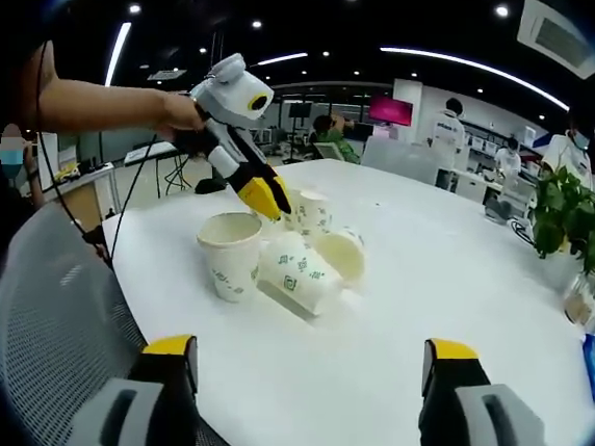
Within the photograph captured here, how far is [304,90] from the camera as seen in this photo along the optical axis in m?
5.09

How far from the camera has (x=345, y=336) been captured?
21.1 centimetres

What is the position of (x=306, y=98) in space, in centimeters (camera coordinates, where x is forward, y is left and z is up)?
(515.8, -19.6, 332.6)

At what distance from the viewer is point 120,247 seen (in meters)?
0.33

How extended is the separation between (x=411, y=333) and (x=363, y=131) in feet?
14.66

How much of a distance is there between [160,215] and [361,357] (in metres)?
0.51

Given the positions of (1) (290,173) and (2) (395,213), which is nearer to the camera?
(2) (395,213)

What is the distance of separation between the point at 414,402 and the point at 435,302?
165mm

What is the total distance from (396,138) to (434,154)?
2.19 metres

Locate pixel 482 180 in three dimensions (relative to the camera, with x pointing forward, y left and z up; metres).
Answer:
(2.023, -2.329, 0.591)

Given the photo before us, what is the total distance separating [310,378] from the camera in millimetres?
164

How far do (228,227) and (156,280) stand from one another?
14.6 cm

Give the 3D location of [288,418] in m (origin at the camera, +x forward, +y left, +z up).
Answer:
(0.126, 0.010, -0.159)

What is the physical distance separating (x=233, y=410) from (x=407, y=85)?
5735 mm

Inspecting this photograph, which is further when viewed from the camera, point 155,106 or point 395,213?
point 395,213

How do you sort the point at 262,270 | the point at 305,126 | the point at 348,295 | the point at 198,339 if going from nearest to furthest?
1. the point at 198,339
2. the point at 262,270
3. the point at 348,295
4. the point at 305,126

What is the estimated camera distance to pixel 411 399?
0.436ft

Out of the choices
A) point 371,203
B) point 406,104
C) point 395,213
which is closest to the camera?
point 395,213

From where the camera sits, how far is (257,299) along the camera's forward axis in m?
0.26

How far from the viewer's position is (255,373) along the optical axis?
0.544ft

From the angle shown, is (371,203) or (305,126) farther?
(305,126)

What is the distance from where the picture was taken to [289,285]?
223 millimetres

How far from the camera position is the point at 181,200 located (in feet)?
1.85
